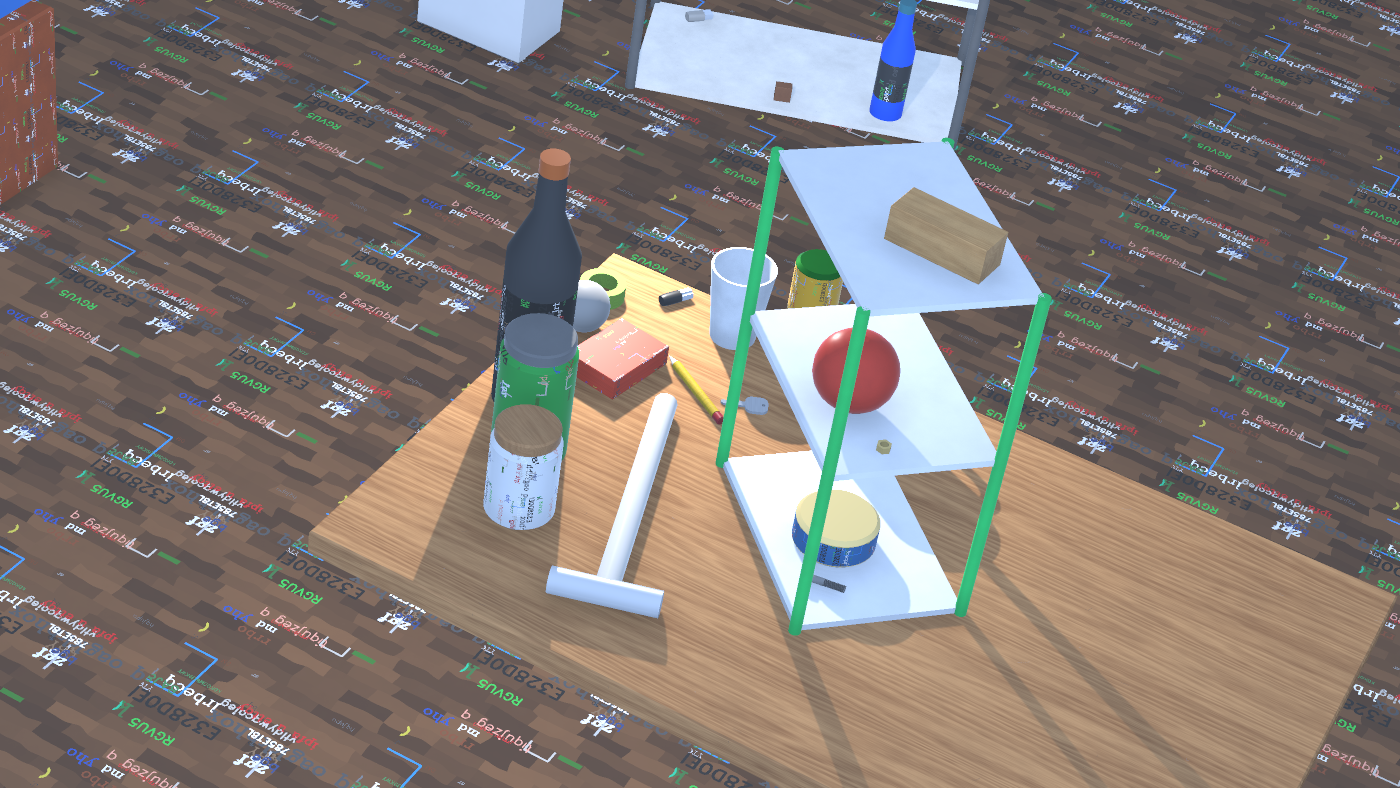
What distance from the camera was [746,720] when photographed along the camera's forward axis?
7.880ft

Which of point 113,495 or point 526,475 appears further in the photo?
point 113,495

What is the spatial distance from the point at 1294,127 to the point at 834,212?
274.0cm

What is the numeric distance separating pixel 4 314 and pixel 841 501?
1838 millimetres

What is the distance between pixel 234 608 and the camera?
11.635ft

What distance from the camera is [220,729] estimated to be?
337.2 cm

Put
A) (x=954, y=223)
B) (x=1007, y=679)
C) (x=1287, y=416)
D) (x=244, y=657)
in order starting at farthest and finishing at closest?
(x=1287, y=416)
(x=244, y=657)
(x=1007, y=679)
(x=954, y=223)

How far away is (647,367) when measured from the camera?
2766mm

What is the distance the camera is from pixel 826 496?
7.833 ft

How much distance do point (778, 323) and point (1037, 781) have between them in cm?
50.9

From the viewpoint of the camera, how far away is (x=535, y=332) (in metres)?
2.565

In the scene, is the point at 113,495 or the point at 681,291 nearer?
the point at 681,291

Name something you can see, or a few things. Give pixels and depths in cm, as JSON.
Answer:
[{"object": "plug", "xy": [675, 296], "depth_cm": 287.6}, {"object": "key", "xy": [753, 405], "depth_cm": 275.8}]

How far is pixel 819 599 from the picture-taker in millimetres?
2531

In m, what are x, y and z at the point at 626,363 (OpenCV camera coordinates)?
(-0.078, -0.032, 2.750)

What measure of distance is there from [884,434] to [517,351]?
37.4cm

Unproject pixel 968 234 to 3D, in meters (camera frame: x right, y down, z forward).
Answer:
(0.238, -0.141, 2.307)

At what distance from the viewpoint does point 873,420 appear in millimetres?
2452
